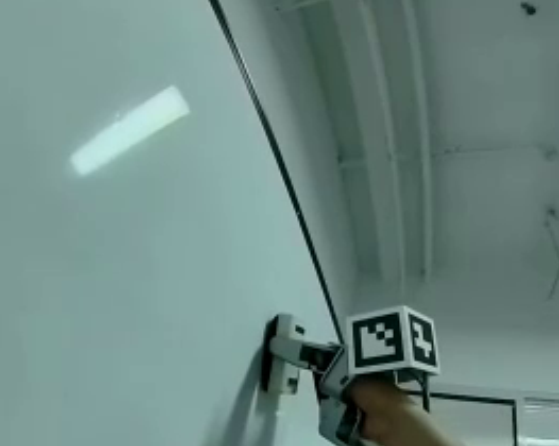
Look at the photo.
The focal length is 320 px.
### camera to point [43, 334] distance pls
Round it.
17 cm

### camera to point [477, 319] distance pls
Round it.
221 cm

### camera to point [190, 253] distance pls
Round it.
31 cm

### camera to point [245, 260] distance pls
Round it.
40 cm

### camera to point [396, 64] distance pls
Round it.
201 cm

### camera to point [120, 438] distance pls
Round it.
19 cm

